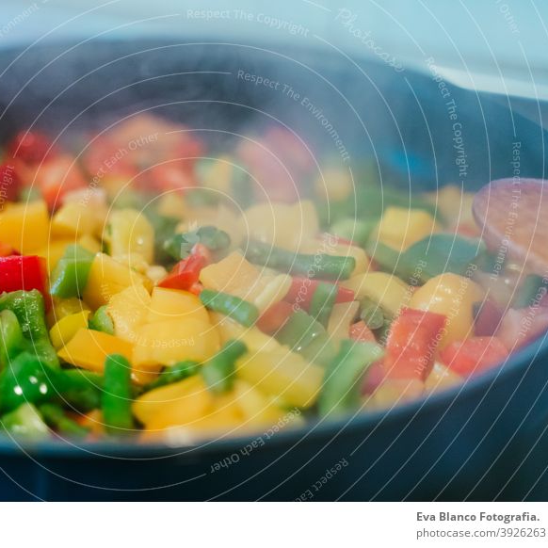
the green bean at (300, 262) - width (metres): 0.008
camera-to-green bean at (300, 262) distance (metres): 0.416
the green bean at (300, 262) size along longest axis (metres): 0.039
